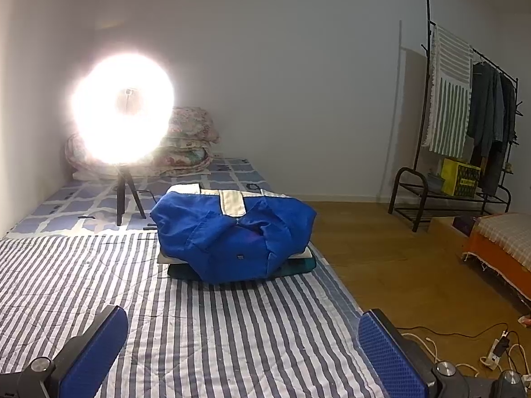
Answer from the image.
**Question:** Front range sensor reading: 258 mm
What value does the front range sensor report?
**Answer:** The front range sensor reports 258 mm.

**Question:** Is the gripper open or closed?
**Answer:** Open

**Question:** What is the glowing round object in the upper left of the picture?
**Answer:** A bright lamp on a stand

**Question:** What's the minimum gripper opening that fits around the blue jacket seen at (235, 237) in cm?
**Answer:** 30 cm or so.

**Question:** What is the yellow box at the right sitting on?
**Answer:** The black rack's shelf

